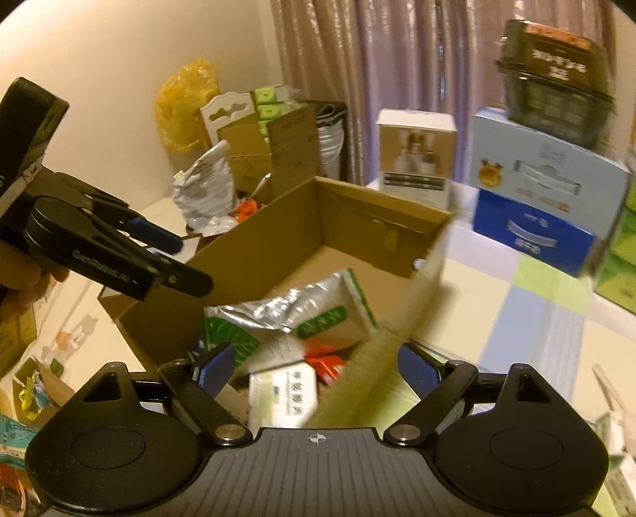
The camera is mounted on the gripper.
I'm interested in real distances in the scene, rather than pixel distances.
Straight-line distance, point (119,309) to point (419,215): 87.6 cm.
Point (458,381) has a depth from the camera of 7.8 cm.
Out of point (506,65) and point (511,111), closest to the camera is point (506,65).
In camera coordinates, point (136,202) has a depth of 140.9 cm.
